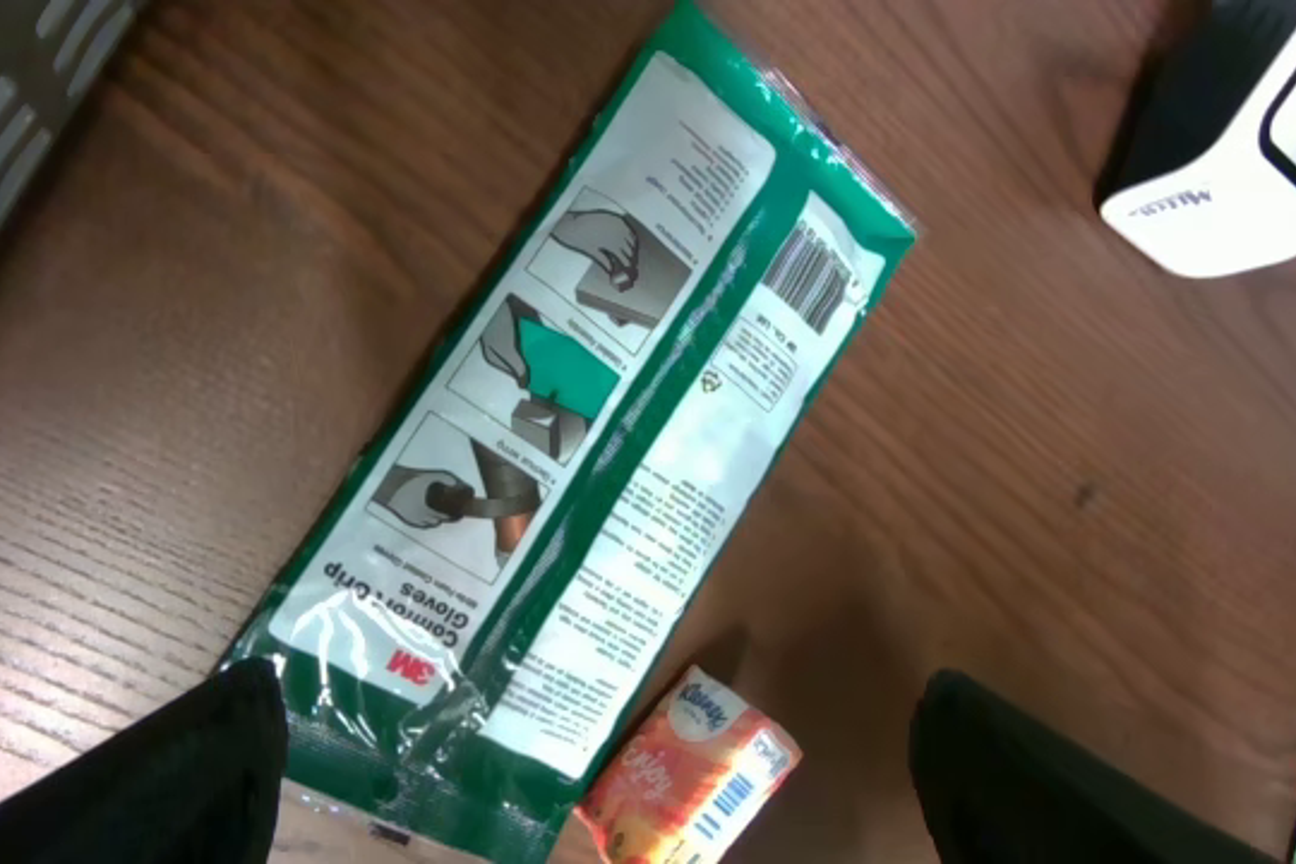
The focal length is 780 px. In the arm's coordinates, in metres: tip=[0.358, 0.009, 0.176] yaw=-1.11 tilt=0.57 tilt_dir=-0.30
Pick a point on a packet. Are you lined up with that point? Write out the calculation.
Packet: pixel (488, 584)
Spot straight below the gripper: (386, 507)
Error right in the picture ≈ 0.034 m
Error up in the picture ≈ -0.028 m
Picture right, in the arm's axes = (cos(yaw), sin(yaw)) = (cos(-1.11), sin(-1.11)) = (0.445, -0.896)
Picture up, in the arm's axes = (-sin(yaw), cos(yaw)) = (0.896, 0.445)
Move = error right * picture right + error up * picture up = 0.034 * (0.445, -0.896) + (-0.028) * (0.896, 0.445) = (-0.010, -0.043) m
Target = tip + move = (0.358, 0.009) + (-0.010, -0.043) = (0.348, -0.034) m
Length of the move = sqrt((-0.010)^2 + (-0.043)^2) = 0.044 m
Lined up (within 0.02 m)? 0.044 >= 0.02, so no
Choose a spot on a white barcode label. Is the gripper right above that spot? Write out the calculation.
White barcode label: pixel (807, 277)
Spot straight below the gripper: (386, 507)
Error right in the picture ≈ 0.161 m
Error up in the picture ≈ 0.084 m
Picture right, in the arm's axes = (cos(yaw), sin(yaw)) = (cos(-1.11), sin(-1.11)) = (0.445, -0.896)
Picture up, in the arm's axes = (-sin(yaw), cos(yaw)) = (0.896, 0.445)
Move = error right * picture right + error up * picture up = 0.161 * (0.445, -0.896) + 0.084 * (0.896, 0.445) = (0.147, -0.107) m
Target = tip + move = (0.358, 0.009) + (0.147, -0.107) = (0.505, -0.098) m
Length of the move = sqrt(0.147^2 + (-0.107)^2) = 0.182 m
Lined up (within 0.02 m)? 0.182 >= 0.02, so no
